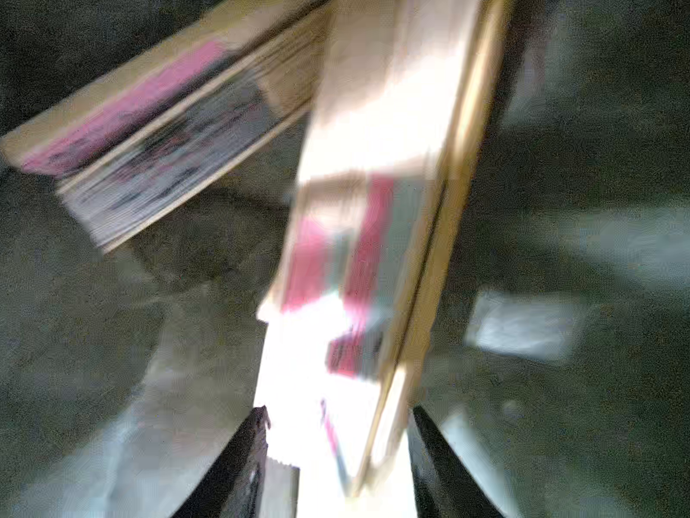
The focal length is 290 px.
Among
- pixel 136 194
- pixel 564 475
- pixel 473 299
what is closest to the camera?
pixel 564 475

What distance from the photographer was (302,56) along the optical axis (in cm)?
13.4

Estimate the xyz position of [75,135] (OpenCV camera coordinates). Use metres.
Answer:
(-0.108, -0.046, 0.112)

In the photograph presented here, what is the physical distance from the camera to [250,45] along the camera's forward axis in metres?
0.123

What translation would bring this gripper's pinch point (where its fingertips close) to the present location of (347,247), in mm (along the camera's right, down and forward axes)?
(4, -54, 5)

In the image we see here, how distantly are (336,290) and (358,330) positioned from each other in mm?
16

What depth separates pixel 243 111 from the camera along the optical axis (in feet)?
0.436

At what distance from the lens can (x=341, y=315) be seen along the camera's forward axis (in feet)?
0.333

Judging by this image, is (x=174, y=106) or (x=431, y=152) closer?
(x=431, y=152)

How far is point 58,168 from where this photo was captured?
0.116 m

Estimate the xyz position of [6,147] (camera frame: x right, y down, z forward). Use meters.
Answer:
(-0.134, -0.041, 0.110)

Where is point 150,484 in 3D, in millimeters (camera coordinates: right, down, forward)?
(-85, 91, 124)

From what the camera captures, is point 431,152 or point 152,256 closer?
point 431,152

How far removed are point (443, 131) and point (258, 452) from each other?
98mm

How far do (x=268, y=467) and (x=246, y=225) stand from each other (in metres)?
0.127

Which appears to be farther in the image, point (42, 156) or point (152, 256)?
point (152, 256)

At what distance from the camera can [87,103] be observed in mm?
109

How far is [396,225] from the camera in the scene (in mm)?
87

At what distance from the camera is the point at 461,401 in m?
0.106

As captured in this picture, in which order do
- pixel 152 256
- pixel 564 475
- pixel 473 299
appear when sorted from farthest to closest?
pixel 152 256
pixel 473 299
pixel 564 475

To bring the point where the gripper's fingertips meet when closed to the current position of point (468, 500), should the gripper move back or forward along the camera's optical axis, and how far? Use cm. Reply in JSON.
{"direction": "back", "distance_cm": 3.4}

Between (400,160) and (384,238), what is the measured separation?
2.2 centimetres

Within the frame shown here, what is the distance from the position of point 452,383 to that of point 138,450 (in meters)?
0.139

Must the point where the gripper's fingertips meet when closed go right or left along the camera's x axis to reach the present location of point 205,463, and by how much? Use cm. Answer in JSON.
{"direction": "left", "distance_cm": 6.4}

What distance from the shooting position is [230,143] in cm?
13.6

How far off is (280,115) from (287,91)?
1.1 cm

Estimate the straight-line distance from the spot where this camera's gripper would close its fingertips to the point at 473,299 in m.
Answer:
0.063
